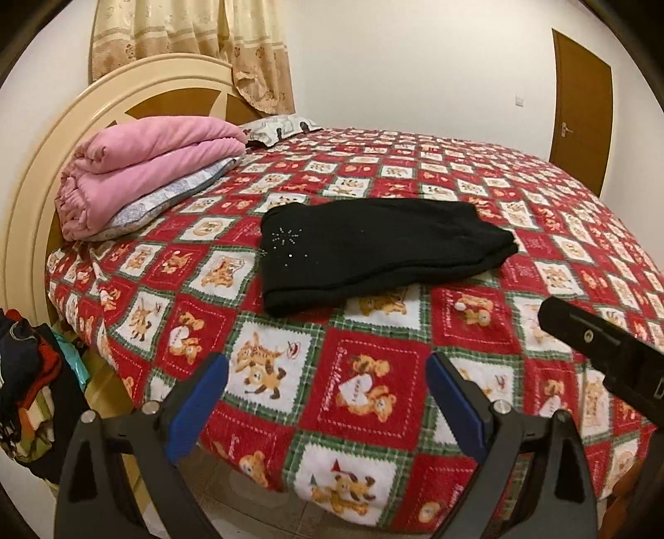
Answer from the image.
depth at the bed @ (373, 398) (inches)	7.3
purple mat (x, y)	No purple mat visible.
folded pink blanket (x, y)	(145, 166)
point (159, 347) camera depth (inches)	9.3
depth reading for point (284, 379) (inches)	8.0
